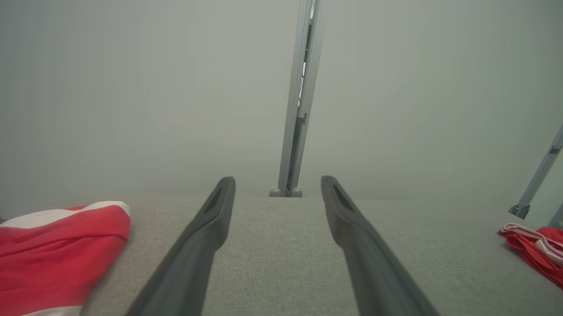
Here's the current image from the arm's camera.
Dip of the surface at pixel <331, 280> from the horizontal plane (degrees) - 0 deg
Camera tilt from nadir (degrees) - 73 deg
